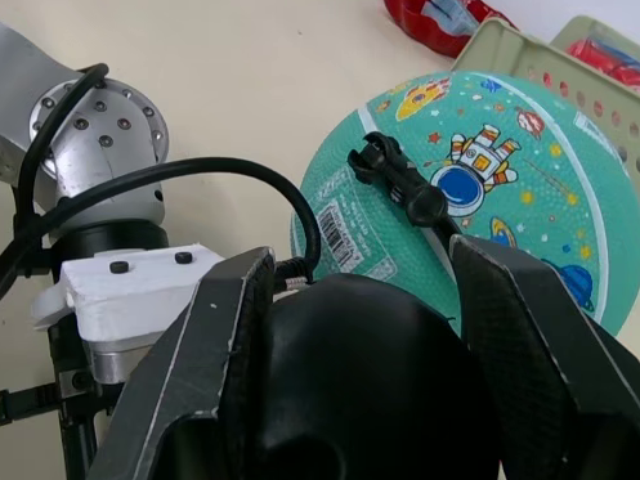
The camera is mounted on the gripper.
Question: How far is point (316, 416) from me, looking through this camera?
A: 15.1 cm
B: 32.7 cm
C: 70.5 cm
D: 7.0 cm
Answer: D

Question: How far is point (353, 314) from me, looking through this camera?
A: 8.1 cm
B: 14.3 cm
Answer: A

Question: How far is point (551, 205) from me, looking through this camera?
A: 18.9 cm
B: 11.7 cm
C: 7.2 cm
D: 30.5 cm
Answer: A

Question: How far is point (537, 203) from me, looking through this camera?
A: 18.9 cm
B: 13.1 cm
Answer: A

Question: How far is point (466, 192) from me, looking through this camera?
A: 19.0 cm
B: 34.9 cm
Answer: A

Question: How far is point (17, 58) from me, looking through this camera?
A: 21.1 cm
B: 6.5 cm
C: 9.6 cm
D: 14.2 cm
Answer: A

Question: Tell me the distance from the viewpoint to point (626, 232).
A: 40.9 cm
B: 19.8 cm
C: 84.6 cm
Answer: B

